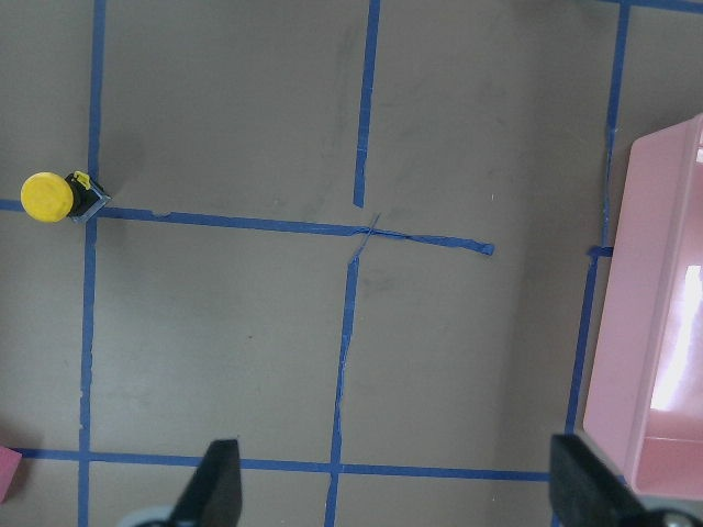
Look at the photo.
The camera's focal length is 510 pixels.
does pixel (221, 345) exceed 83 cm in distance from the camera no
